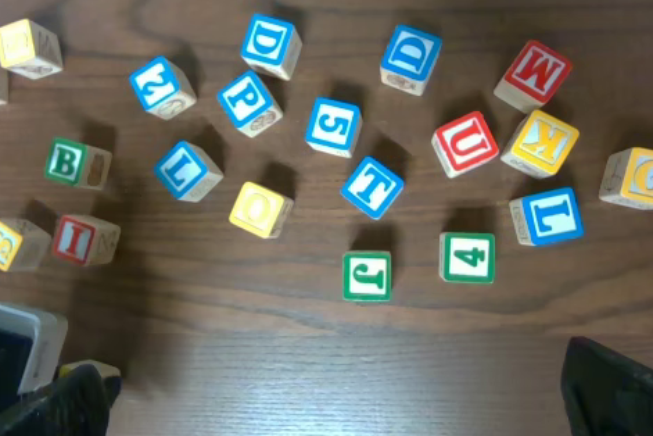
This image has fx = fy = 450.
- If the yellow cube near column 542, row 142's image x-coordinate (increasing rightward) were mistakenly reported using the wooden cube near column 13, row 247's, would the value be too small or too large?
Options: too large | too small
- too small
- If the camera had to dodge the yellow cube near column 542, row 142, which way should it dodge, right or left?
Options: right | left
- left
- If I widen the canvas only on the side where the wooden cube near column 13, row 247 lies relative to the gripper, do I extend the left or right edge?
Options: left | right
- left
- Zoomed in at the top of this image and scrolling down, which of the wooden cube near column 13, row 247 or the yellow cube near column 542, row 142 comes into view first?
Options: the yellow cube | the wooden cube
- the yellow cube
